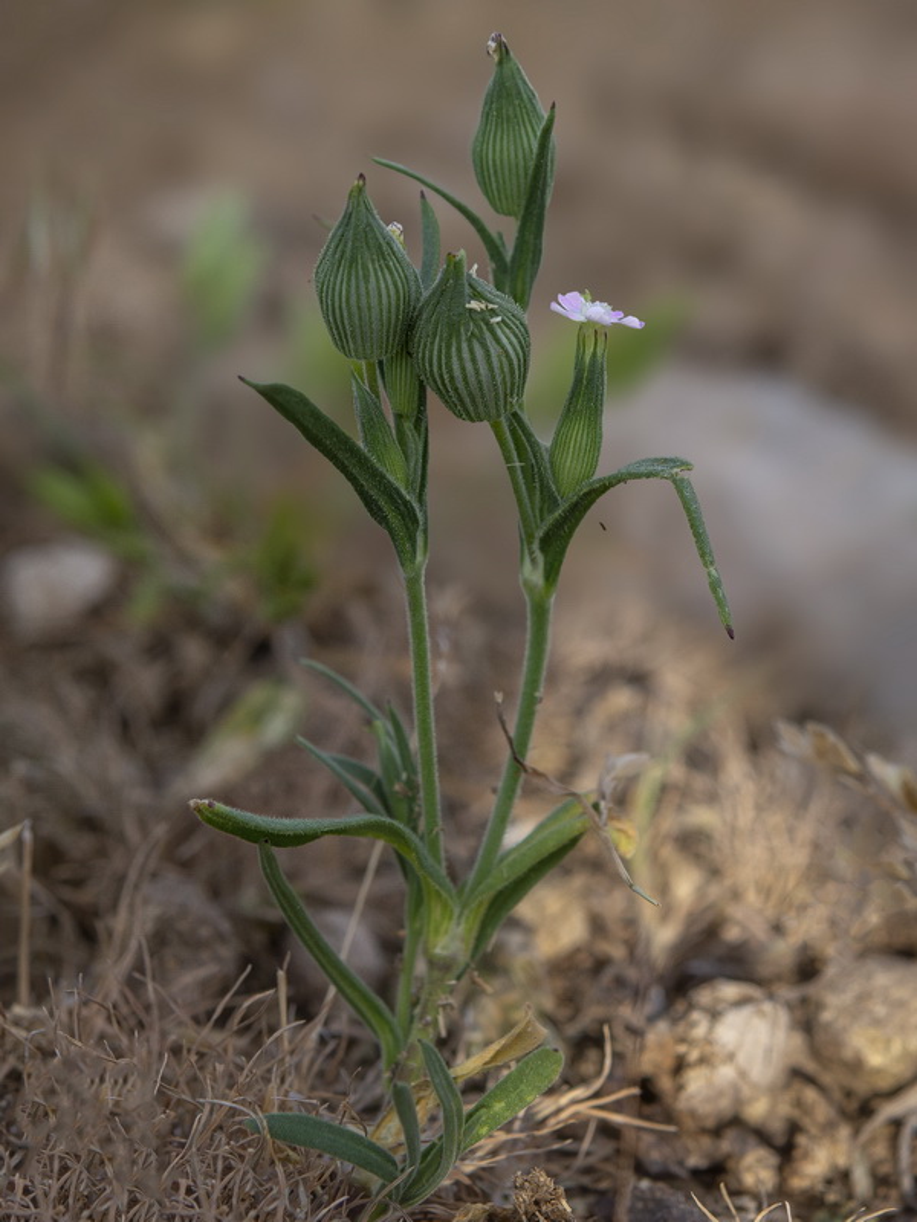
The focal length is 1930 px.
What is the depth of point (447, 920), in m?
0.179
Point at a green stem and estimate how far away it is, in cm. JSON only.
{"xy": [518, 732], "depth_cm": 17.7}
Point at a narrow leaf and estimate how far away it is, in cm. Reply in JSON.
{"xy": [332, 961], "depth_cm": 17.7}
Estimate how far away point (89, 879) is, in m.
0.226
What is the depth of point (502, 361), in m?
0.154
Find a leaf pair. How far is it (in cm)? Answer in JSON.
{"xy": [436, 1150], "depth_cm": 16.7}
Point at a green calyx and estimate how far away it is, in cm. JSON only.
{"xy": [506, 133], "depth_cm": 16.9}
